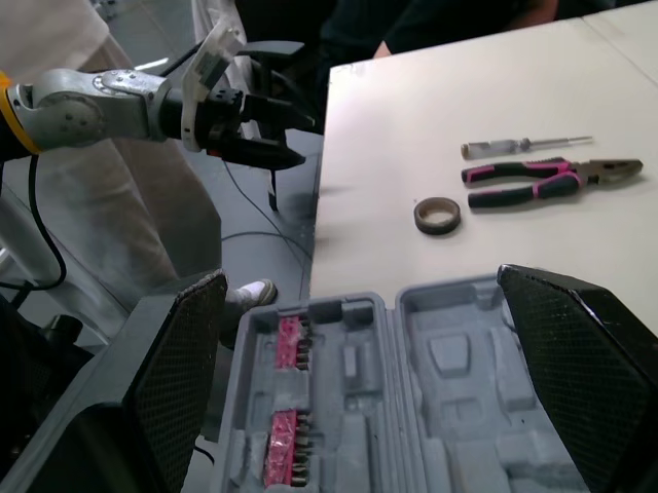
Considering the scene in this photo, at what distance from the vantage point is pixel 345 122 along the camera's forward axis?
1.817 ft

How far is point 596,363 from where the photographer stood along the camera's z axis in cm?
6.7

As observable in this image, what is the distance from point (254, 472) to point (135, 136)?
1.037ft

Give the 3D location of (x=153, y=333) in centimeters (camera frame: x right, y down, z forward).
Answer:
(-2.9, 1.4, 6.6)

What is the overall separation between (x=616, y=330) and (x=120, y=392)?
0.077 m

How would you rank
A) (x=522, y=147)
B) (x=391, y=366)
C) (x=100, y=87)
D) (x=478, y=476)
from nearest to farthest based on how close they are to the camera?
1. (x=478, y=476)
2. (x=391, y=366)
3. (x=100, y=87)
4. (x=522, y=147)

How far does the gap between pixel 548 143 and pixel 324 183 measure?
0.246m

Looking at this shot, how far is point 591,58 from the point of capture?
52.5 cm

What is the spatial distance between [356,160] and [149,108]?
0.232m

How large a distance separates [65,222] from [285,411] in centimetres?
49.5

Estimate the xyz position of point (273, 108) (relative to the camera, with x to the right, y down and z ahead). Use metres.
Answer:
(-0.058, -0.145, 0.416)

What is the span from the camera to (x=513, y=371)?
262 mm

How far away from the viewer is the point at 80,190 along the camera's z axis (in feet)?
1.830

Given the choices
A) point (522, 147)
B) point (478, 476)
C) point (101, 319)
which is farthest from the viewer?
point (101, 319)

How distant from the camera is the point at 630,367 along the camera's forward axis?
6.0 centimetres

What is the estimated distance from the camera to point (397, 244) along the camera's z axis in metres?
0.380

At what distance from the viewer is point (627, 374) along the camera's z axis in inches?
2.38

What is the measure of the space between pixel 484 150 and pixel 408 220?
123mm

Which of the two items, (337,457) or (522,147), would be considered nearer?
(337,457)

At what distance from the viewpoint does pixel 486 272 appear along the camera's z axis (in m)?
0.333

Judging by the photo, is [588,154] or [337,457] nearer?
[337,457]

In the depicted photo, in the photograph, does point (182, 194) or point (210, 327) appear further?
point (182, 194)

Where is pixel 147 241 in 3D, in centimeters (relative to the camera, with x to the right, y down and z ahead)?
(-30.6, -1.1, 67.2)
